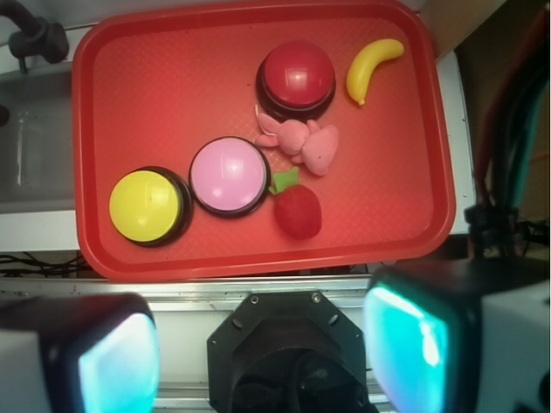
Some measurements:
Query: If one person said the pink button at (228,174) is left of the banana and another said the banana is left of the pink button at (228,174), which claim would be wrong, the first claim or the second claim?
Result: the second claim
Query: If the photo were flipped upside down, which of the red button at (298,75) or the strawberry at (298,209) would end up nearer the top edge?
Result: the strawberry
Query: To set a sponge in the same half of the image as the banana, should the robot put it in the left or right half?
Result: right
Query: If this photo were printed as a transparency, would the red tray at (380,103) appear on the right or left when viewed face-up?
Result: right
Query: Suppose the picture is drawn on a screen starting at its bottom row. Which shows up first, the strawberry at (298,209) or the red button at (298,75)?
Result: the strawberry
